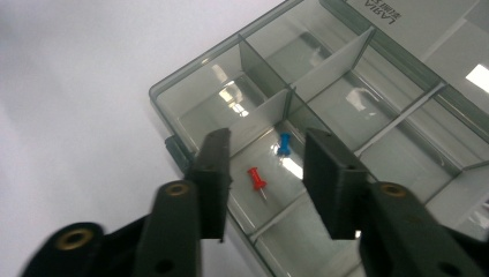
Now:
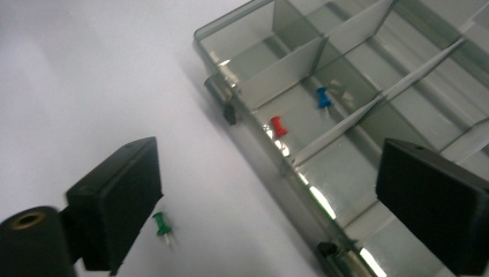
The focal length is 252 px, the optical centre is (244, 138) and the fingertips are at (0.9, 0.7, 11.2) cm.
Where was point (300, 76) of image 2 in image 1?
[273, 122]
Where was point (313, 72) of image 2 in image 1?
[286, 115]
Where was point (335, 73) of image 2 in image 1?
[303, 118]
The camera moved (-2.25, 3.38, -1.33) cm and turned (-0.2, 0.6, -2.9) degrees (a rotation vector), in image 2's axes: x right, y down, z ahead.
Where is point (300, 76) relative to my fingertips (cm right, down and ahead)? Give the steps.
Match in image 1: (273, 122)
Lens distortion: small
Without the rotation = (273, 122) rotated by (0.2, -0.6, 2.9) degrees = (271, 123)
Shift in y = 123 − 76 = 47 px
Pixels from centre = 123 − 138 = -15 px
Depth = (focal length × move down − pixels from centre × move ahead) ÷ shift = (252 × 3.38 − (-15) × (-1.33)) ÷ 47 = (851.76 − 19.95) ÷ 47 = 831.81 ÷ 47 = 17.7 cm
Right of the camera = (x − centre x) × depth ÷ focal length = (300 − 244) × 17.7 ÷ 252 = 3.9 cm
Down from the camera = (y − centre y) × depth ÷ focal length = (76 − 138) × 17.7 ÷ 252 = -4.4 cm
From the fingertips = (right, down, depth) − fingertips = (3.9, -4.4, 17.7) − (0.9, 0.7, 11.2) = (3.0, -5.1, 6.5) cm
Would closing now pinch that exact spot? no
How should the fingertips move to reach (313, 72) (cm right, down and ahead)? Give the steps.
Match in image 1: (286, 115)
Lens distortion: small
Without the rotation = (286, 115) rotated by (0.2, -0.6, 2.9) degrees = (284, 116)
Shift in y = 116 − 72 = 44 px
Pixels from centre = 116 − 138 = -22 px
Depth = (focal length × move down − pixels from centre × move ahead) ÷ shift = (252 × 3.38 − (-22) × (-1.33)) ÷ 44 = (851.76 − 29.26) ÷ 44 = 822.5 ÷ 44 = 18.7 cm
Right of the camera = (x − centre x) × depth ÷ focal length = (313 − 244) × 18.7 ÷ 252 = 5.1 cm
Down from the camera = (y − centre y) × depth ÷ focal length = (72 − 138) × 18.7 ÷ 252 = -4.9 cm
From the fingertips = (right, down, depth) − fingertips = (5.1, -4.9, 18.7) − (0.9, 0.7, 11.2) = (4.2, -5.6, 7.5) cm
Would closing now pinch that exact spot? no
